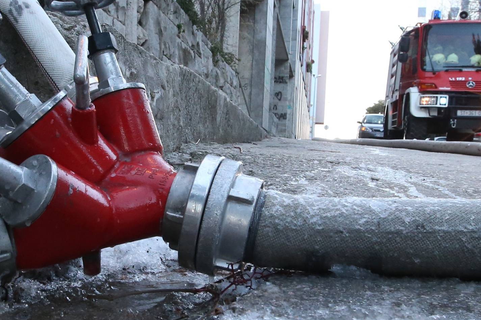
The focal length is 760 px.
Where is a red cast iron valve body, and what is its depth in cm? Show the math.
Position in the image: (94, 177)
Edge pixels: (52, 264), (136, 87)
Span in pixels = √((136 - 52)² + (264 - 87)²) = 196 px
Real span ≈ 21.3 cm
Depth = focal length × real span / span in pixels = 760 × 21.3 / 196 = 82.6 cm
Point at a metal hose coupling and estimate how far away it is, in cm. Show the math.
Position in the image: (211, 213)
Edge pixels: (197, 270), (226, 158)
Span in pixels = √((226 - 197)² + (270 - 158)²) = 116 px
Real span ≈ 12.5 cm
Depth = focal length × real span / span in pixels = 760 × 12.5 / 116 = 81.9 cm
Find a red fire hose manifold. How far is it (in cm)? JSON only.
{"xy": [25, 158], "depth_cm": 80.0}
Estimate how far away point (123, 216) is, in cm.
81.9
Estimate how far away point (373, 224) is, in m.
0.854
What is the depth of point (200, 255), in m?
0.818
